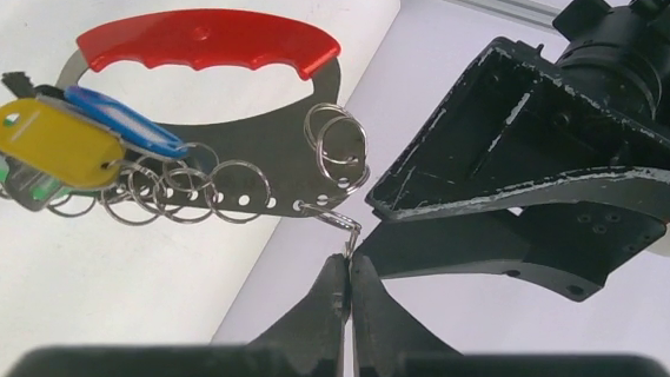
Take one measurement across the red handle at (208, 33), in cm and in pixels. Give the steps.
True size ≈ 2.0 cm
Opposite edges: (207, 66), (209, 9)
Size in pixels = √((209 − 207)² + (66 − 9)²) = 57 px
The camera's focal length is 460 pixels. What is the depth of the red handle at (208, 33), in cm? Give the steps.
Distance from the camera = focal length × true size ÷ size in pixels = 460 × 2.0 ÷ 57 = 16.1 cm
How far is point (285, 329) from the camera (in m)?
0.089
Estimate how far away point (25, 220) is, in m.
0.347
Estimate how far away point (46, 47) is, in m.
0.309
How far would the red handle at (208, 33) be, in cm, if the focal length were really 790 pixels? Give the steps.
Distance from the camera = focal length × true size ÷ size in pixels = 790 × 2.0 ÷ 57 = 27.7 cm
